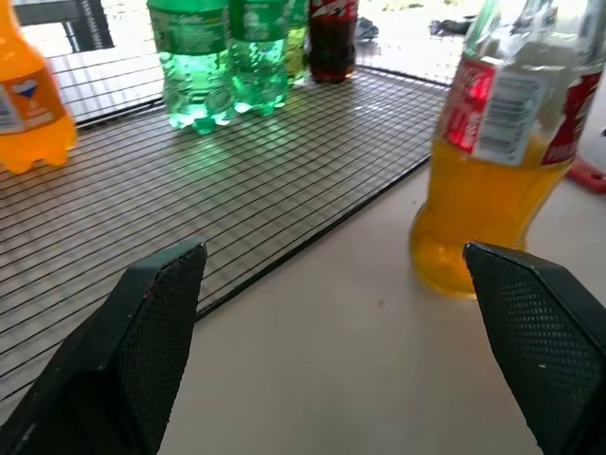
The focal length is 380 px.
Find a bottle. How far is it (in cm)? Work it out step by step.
Position in the image: (492, 161)
Edge pixels: (439, 120), (571, 162)
Size in the image = √((571 − 439)² + (162 − 120)²) = 139 px
Physical size ≈ 5.6 cm
Depth = focal length × physical size ÷ size in the image = 380 × 5.6 ÷ 139 = 15.3 cm
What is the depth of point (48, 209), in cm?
24.5
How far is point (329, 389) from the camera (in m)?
0.152
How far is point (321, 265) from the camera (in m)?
0.209
